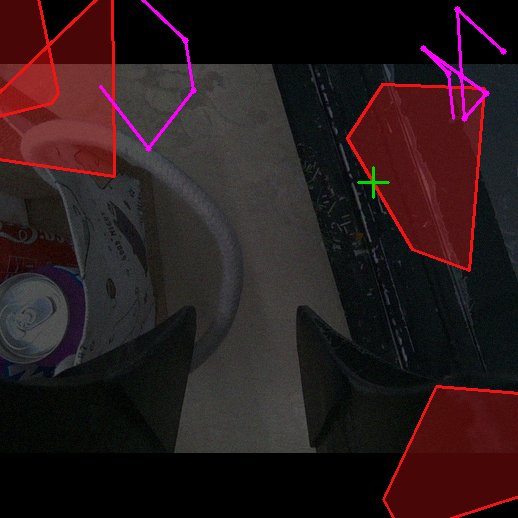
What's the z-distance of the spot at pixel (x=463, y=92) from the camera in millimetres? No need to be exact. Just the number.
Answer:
285
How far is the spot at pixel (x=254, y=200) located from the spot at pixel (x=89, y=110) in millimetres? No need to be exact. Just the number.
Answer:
201
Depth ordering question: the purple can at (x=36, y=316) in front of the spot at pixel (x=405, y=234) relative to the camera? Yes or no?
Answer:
Yes.
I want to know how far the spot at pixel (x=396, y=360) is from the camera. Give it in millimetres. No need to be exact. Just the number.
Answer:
285
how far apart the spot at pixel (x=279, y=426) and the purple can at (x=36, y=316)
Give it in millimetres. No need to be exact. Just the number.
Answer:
209
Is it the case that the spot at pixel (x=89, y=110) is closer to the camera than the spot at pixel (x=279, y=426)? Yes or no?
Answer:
No.
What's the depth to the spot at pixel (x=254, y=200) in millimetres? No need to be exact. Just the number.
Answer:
301
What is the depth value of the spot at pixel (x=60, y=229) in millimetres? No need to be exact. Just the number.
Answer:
311
